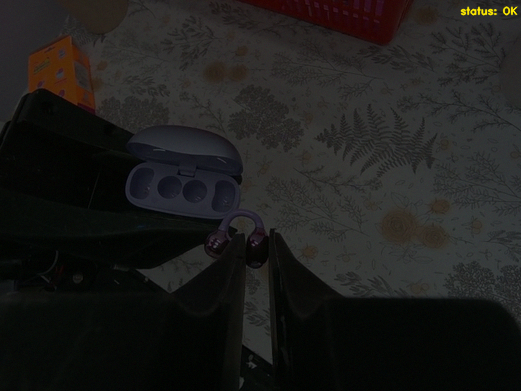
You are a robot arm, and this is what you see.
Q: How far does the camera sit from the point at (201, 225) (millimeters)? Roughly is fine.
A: 178 millimeters
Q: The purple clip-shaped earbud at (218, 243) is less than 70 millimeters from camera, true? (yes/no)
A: No
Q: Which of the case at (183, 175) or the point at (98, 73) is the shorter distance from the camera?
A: The case at (183, 175)
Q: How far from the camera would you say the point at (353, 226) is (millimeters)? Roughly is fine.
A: 420 millimeters
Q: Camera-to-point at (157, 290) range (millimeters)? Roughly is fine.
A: 480 millimeters
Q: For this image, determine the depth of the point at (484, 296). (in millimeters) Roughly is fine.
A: 367 millimeters
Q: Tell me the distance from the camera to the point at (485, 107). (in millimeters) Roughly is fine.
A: 404 millimeters
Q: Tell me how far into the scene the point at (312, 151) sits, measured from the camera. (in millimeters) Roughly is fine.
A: 453 millimeters
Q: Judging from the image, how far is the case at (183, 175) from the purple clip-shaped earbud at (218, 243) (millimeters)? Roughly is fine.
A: 54 millimeters
